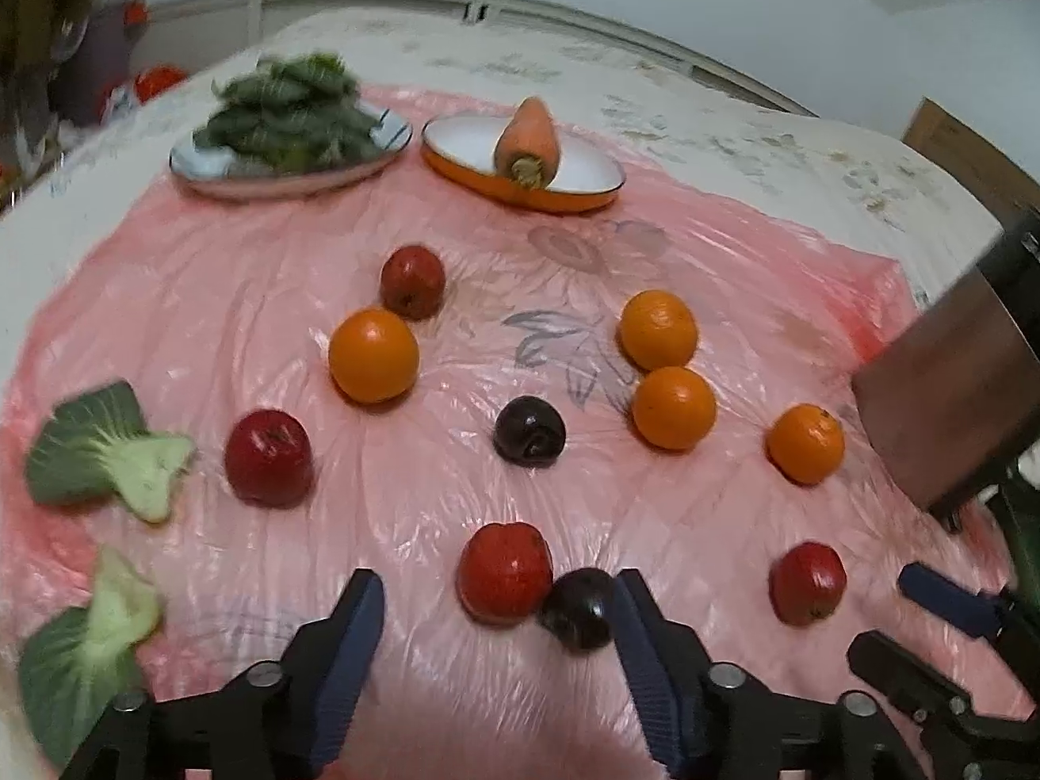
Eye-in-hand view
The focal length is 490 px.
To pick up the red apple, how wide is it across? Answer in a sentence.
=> A gripper closing on the red apple needs an opening of about 3.1 cm.
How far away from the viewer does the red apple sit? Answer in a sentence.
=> Seen from the camera, the red apple lies at a depth of 14.6 cm.
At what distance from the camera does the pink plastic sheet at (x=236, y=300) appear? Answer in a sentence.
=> In this image, the depth of the pink plastic sheet is roughly 19.9 cm.
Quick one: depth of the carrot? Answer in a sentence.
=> Seen from the camera, the carrot lies at a depth of 29.0 cm.
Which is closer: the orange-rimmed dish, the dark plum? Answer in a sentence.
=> Of the two, the orange-rimmed dish and the dark plum, the one nearest the camera is the dark plum.
